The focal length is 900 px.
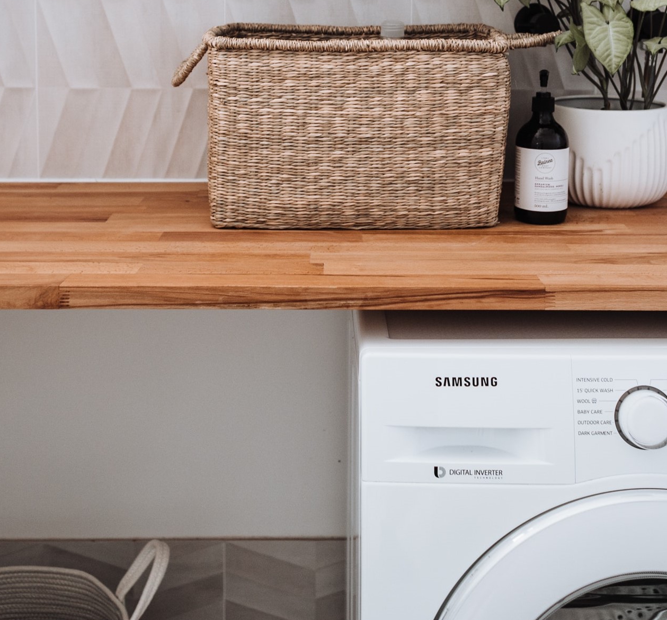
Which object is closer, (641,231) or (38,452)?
(641,231)

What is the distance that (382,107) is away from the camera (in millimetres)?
1198

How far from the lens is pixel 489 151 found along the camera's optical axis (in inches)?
48.2

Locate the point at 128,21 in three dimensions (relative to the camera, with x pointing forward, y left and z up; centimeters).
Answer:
(150, 34, 47)

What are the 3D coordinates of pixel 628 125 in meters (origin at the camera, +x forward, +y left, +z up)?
(1.32, -0.43, 0.27)

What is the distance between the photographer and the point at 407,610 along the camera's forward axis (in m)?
0.95

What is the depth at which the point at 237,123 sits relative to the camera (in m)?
1.20

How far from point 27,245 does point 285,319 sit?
51cm

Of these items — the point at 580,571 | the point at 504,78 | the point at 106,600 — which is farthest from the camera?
the point at 106,600

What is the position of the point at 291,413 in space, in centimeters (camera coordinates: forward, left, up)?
(158, 7, -18)

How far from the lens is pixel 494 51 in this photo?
1194 millimetres

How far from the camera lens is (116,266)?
1.04m

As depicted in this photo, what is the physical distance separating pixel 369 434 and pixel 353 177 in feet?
1.38

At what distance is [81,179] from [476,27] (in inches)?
27.7

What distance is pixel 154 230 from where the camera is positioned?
1237mm

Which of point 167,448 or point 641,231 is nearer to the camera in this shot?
point 641,231

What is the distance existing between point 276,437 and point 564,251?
679 mm

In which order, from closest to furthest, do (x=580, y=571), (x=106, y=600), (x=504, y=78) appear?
(x=580, y=571)
(x=504, y=78)
(x=106, y=600)

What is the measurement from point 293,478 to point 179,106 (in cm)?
67

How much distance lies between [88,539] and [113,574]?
8 centimetres

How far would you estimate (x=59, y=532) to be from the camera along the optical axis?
1.61m

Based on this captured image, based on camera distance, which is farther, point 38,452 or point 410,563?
point 38,452

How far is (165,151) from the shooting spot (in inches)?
60.9
